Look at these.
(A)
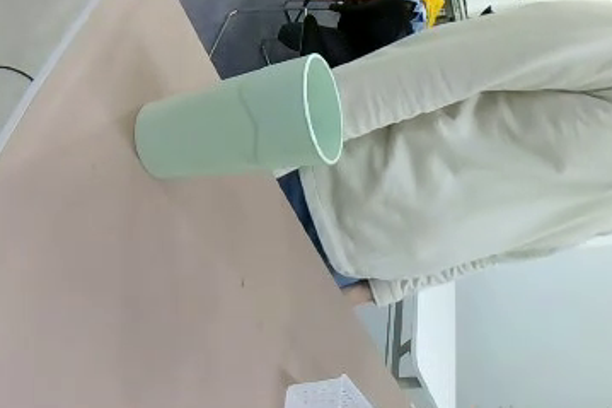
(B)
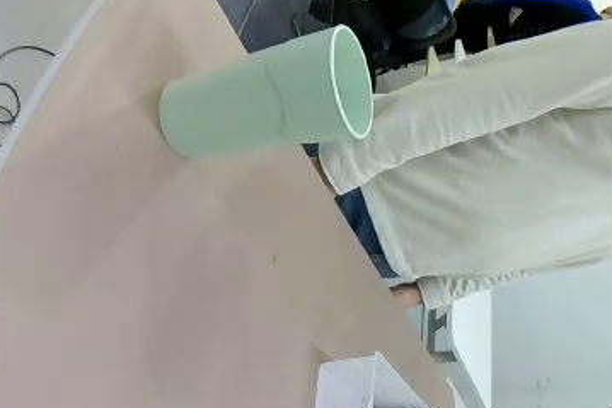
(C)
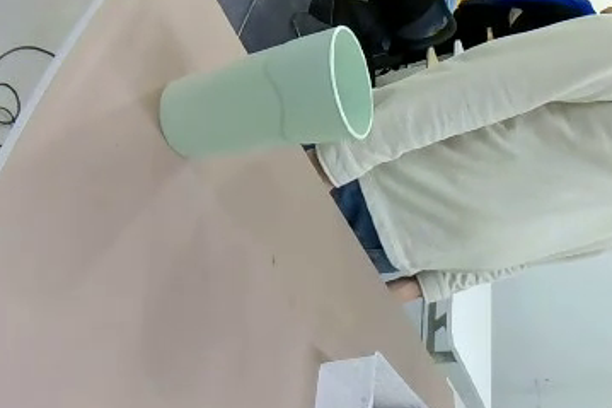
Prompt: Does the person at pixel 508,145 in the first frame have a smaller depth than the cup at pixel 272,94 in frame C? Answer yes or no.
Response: No

